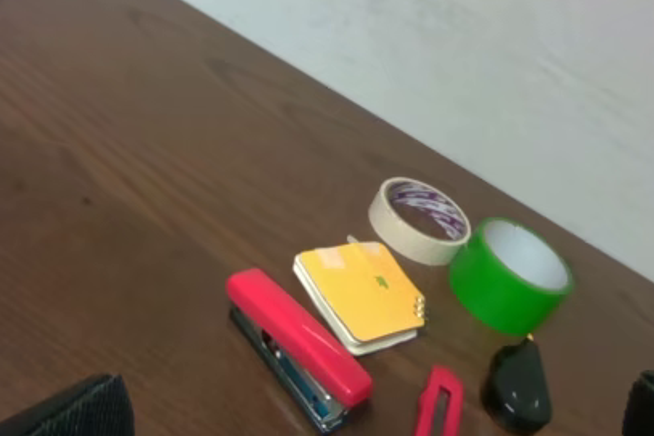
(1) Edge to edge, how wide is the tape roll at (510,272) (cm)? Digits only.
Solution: 8.0
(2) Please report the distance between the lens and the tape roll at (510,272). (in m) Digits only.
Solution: 0.384
